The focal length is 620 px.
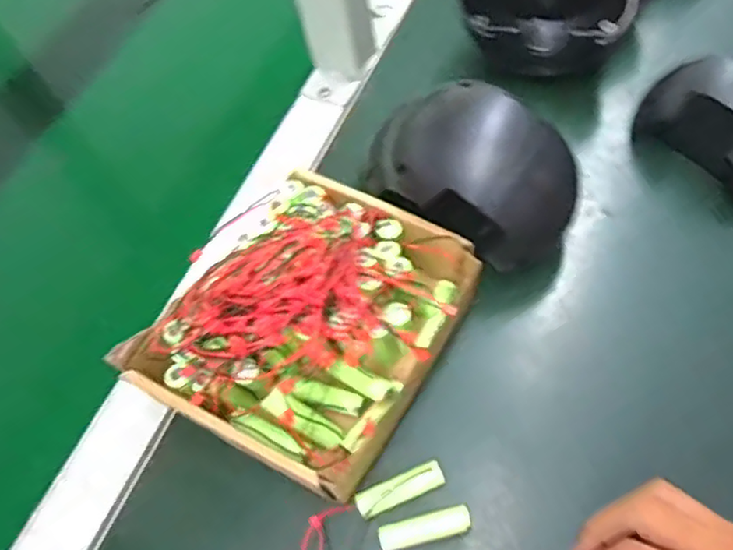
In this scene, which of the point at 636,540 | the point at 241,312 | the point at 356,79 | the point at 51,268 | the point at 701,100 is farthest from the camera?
the point at 51,268

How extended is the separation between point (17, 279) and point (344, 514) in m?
0.515

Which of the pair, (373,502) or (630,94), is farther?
(630,94)

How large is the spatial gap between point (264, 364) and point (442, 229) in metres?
0.131

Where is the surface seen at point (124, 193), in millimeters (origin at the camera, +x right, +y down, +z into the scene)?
(-290, -100, 851)

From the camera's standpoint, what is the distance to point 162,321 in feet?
1.240

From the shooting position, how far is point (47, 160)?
78.8cm

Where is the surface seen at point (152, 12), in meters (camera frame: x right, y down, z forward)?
(-0.275, -0.350, 0.916)

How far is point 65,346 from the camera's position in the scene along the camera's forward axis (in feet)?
2.414

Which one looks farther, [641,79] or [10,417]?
[10,417]

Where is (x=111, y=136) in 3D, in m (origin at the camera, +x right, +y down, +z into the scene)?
(-0.305, -0.170, 0.854)

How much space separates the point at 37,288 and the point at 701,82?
67.9 centimetres

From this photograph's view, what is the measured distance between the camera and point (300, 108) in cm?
53.2

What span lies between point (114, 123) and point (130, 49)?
0.106m

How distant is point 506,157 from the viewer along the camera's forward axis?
0.378 metres

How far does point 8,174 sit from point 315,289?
1.786ft

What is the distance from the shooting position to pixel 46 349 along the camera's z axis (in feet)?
2.348

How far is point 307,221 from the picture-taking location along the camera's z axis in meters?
0.399

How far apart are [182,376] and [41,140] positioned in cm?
53.5

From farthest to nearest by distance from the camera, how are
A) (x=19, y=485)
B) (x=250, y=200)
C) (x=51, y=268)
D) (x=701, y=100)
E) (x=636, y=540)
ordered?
(x=51, y=268)
(x=19, y=485)
(x=250, y=200)
(x=701, y=100)
(x=636, y=540)

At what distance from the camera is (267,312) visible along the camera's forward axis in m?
0.348

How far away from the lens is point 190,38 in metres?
0.944

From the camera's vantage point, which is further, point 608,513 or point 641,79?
point 641,79
